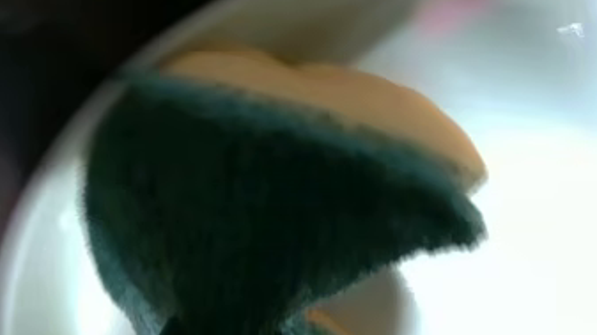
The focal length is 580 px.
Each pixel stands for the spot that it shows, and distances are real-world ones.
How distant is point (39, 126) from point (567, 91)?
10.1 cm

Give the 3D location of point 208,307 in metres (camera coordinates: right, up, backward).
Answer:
(-0.013, -0.019, -0.080)

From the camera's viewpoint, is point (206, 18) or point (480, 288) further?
point (480, 288)

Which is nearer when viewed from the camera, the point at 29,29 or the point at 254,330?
the point at 254,330

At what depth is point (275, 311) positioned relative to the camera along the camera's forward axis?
82 millimetres

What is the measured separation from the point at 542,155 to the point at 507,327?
0.136 feet

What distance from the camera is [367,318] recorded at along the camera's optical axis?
0.421 ft

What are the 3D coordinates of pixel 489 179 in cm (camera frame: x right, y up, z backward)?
(3.6, -0.2, -11.6)

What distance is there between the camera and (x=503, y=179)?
116 millimetres

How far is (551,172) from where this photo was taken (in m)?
0.117

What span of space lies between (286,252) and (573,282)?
3.07 inches

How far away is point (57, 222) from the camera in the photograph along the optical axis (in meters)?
0.112

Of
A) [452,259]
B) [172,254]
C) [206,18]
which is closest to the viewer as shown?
[172,254]

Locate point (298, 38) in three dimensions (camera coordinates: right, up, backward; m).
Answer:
(0.000, 0.023, -0.100)

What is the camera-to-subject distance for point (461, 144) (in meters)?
0.109

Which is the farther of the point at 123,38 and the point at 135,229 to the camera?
the point at 123,38

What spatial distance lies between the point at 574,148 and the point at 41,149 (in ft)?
0.343

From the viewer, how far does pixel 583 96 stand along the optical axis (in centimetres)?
11.1

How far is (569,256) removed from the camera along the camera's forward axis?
0.128 meters

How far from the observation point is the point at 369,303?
127 millimetres

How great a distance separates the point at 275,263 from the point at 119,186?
2.5 cm

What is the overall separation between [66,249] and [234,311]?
5.1cm

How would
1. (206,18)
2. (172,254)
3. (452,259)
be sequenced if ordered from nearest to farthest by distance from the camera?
(172,254)
(206,18)
(452,259)
